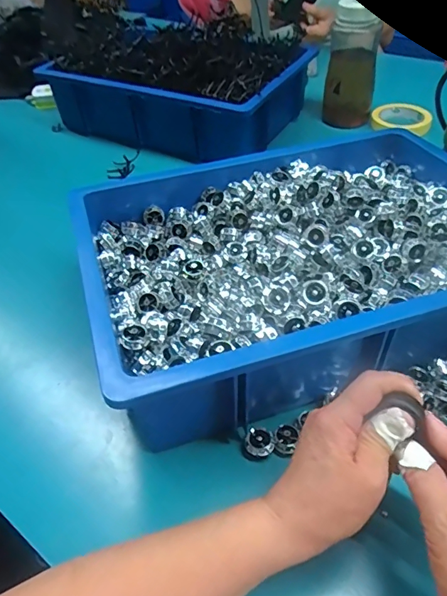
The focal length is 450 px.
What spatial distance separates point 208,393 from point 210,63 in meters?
0.694

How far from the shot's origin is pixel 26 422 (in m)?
0.430

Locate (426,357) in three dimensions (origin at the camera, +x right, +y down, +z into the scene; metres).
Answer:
(0.194, 0.057, 0.433)

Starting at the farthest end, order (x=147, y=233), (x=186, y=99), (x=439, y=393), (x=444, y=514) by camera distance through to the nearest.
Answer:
(x=186, y=99)
(x=147, y=233)
(x=439, y=393)
(x=444, y=514)

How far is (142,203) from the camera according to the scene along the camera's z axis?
0.563 meters

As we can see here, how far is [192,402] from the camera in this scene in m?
0.386

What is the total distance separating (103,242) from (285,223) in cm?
20.4

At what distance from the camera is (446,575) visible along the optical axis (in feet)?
0.779

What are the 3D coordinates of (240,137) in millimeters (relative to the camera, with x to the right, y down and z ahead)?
(28, -264, 743)

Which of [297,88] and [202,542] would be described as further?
[297,88]

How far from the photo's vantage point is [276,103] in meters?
0.793

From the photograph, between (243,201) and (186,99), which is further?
(186,99)

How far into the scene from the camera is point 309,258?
0.474m

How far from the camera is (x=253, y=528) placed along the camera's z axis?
0.276 m

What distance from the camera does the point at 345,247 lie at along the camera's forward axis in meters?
0.483

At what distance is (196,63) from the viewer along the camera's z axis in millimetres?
836

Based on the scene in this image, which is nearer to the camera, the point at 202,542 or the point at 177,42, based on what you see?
the point at 202,542

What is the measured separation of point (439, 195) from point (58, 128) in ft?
2.456

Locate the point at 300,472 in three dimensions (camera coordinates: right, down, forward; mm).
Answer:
(49, 111, 288)

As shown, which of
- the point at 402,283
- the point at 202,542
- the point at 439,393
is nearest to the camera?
the point at 202,542

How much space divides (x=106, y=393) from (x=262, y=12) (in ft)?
3.611

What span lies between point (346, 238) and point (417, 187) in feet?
0.407

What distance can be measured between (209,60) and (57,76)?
11.29 inches
